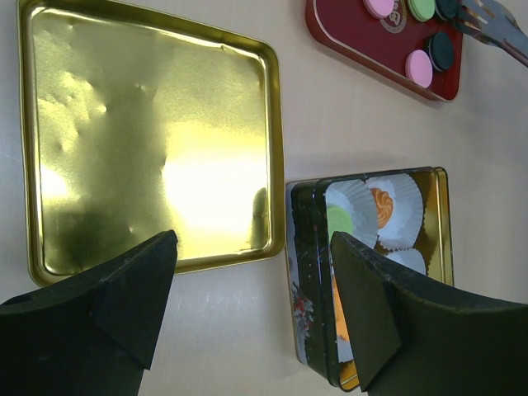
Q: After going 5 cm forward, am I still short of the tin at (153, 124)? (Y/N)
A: Y
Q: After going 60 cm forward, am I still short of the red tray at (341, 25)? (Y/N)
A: N
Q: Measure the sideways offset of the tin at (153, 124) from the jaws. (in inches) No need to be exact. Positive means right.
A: -3
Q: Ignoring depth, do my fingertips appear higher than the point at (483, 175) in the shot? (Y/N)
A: N
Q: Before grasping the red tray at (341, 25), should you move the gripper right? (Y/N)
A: Y
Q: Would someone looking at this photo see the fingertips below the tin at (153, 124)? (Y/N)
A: Y
